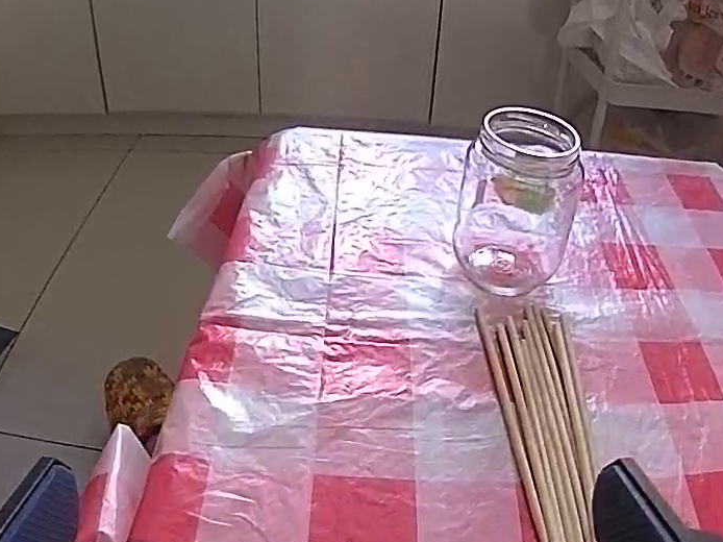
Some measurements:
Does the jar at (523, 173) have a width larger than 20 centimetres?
nope
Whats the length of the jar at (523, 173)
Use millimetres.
133
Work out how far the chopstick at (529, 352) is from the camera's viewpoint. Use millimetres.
409
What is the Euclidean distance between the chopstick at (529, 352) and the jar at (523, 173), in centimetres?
11.8
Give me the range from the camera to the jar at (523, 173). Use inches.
15.1
